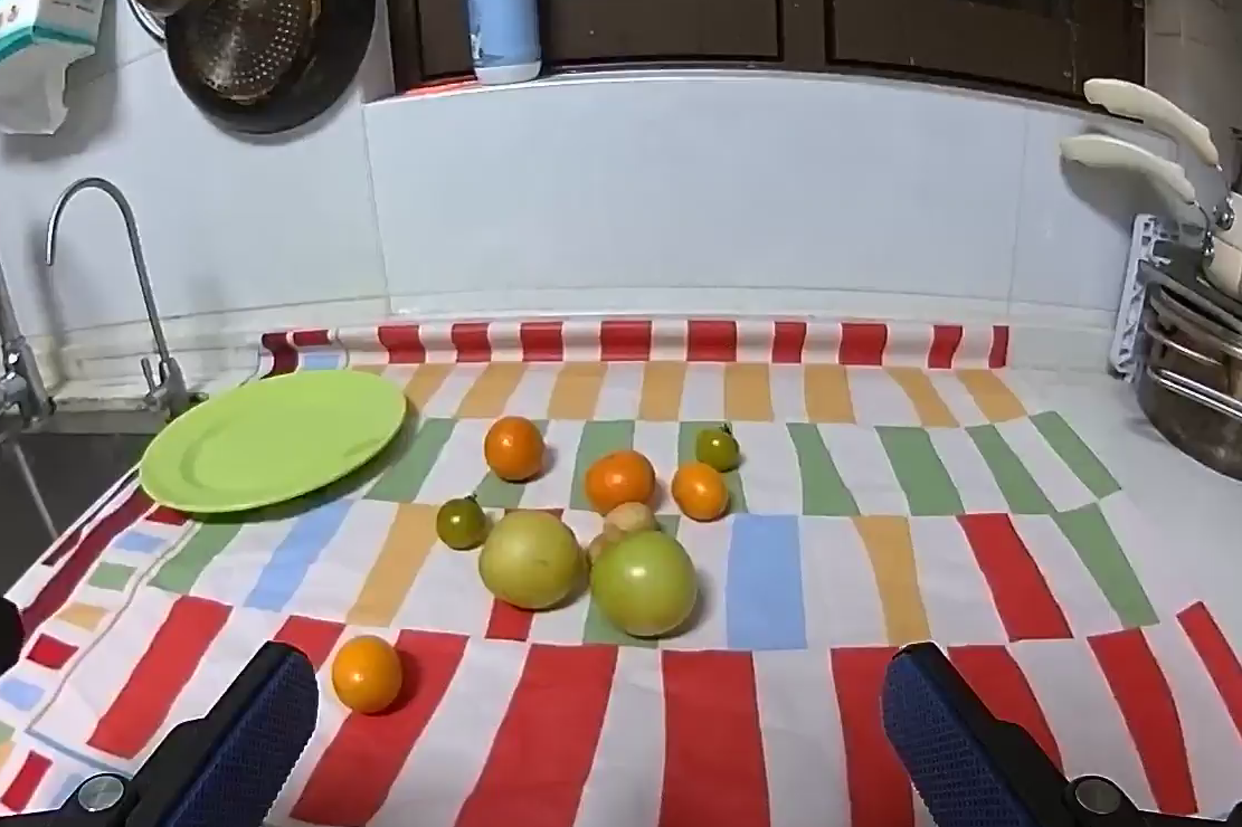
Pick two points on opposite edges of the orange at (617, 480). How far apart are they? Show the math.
Physical span ≈ 4.1 cm
Opposite edges: (585, 488), (655, 472)
Span in the image = √((655 - 585)² + (488 - 472)²) = 72 px
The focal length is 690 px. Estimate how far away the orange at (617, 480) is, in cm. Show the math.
Depth = focal length × physical span / span in the image = 690 × 4.1 / 72 = 39.3 cm
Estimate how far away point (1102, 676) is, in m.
0.26
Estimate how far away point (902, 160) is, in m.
0.51
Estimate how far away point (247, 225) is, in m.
0.60
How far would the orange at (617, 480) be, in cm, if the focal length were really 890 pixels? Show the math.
Depth = focal length × physical span / span in the image = 890 × 4.1 / 72 = 50.7 cm
